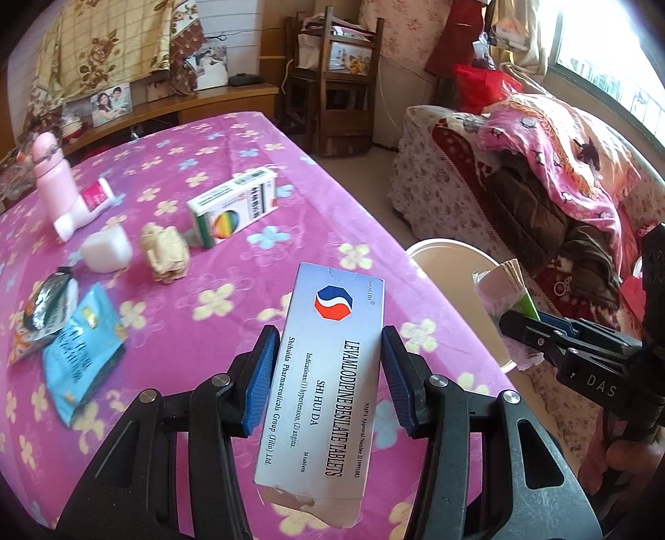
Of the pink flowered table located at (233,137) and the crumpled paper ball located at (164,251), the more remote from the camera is the pink flowered table.
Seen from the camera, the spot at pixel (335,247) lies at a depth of 27.5cm.
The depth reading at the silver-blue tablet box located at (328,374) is 9.9cm.
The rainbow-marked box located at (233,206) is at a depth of 24.7cm.
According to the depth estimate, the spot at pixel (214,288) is 22.2cm from the camera.
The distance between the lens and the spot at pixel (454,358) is 20.2cm.
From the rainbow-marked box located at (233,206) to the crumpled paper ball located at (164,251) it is 8.6cm.
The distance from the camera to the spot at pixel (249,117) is 56.6cm.
